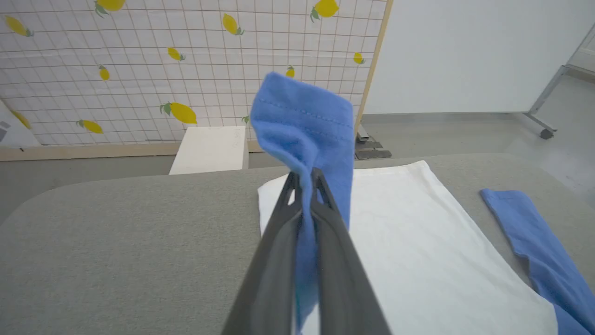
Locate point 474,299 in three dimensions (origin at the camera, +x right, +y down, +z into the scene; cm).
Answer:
(22.3, 17.5, 27.4)

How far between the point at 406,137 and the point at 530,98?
2.438 ft

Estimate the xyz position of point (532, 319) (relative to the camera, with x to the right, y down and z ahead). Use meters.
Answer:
(0.289, 0.196, 0.258)

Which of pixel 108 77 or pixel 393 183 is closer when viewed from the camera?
pixel 393 183

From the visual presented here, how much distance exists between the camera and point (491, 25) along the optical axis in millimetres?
885

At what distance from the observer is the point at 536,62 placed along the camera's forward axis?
1.029 meters

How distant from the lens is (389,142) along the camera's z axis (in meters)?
1.139

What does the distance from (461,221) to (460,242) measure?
0.040 meters

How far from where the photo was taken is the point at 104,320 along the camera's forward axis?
241 mm

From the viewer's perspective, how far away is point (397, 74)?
38.82 inches

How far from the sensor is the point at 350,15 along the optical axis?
0.678 m

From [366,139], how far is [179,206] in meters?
0.936

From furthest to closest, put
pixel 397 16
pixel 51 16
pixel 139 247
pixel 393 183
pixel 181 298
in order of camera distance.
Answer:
pixel 397 16 → pixel 51 16 → pixel 393 183 → pixel 139 247 → pixel 181 298

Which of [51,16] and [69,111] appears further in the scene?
[69,111]

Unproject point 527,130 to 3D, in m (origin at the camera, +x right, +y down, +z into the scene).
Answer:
(1.396, -0.181, 1.321)

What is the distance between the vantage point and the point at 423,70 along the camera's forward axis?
988 millimetres

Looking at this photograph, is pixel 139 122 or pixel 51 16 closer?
pixel 51 16

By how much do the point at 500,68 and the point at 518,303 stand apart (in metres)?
1.190

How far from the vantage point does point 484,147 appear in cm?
115.8

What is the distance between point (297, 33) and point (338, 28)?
126 millimetres

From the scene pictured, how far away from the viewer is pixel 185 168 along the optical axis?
2.353ft

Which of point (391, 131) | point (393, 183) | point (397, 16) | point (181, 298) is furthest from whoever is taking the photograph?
point (391, 131)

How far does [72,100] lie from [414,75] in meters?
1.326
